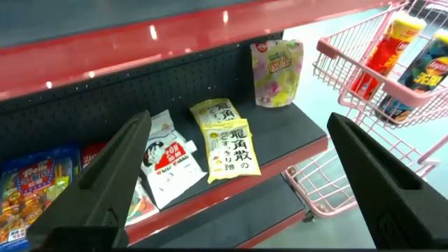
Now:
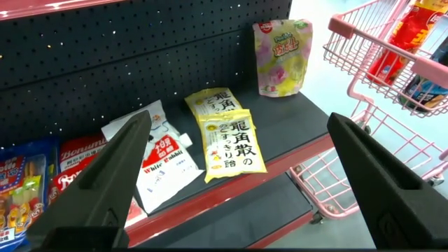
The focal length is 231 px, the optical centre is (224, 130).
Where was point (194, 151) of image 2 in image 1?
[199, 156]
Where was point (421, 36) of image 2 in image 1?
[392, 60]
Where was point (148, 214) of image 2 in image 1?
[159, 209]
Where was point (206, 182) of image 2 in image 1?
[209, 183]
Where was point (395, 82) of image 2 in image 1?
[373, 97]
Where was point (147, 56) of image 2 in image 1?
[158, 73]
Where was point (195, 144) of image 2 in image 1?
[199, 150]
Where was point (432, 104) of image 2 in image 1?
[401, 118]
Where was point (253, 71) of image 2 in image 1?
[251, 84]
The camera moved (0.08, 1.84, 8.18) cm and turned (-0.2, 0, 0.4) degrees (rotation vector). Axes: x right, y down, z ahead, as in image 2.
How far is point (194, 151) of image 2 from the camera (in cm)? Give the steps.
In image 1: (199, 156)
Lens distortion: small
With the camera's turn undone = (199, 156) rotated by (0.2, 0, -0.4) degrees = (199, 155)
Disparity in x = 199 - 194 = 5 px, too small to triangulate
Depth by eye: about 53.3 cm
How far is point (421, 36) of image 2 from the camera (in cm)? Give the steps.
In image 1: (392, 60)
Lens distortion: small
With the camera's turn undone = (392, 60) rotated by (0.2, 0, -0.4) degrees = (392, 58)
Disparity in x = 392 - 421 = -29 px
Pixels from centre = 392 - 224 = 168 px
Depth = (focal length * move right - pixels from centre * move ahead) / disparity = (231 * 0.08 - 168 * 8.18) / (-29) = (18.48 - 1374.24) / (-29) = -1355.76 / (-29) = 46.8 cm
